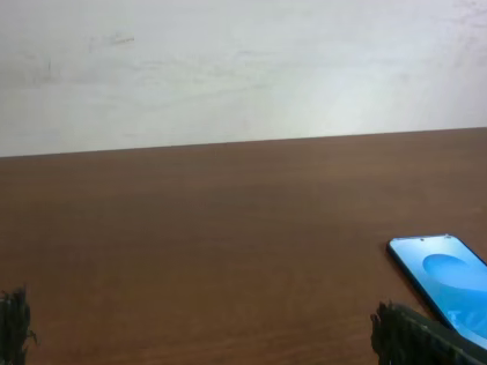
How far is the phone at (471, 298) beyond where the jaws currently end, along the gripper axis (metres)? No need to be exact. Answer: Around 0.17 metres
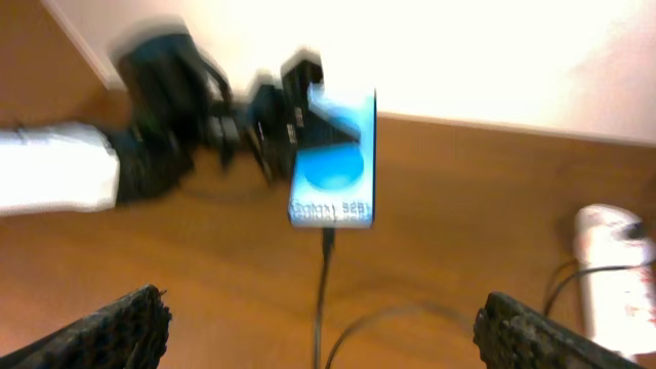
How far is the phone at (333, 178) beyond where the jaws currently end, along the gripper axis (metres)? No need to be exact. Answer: Around 0.21 metres
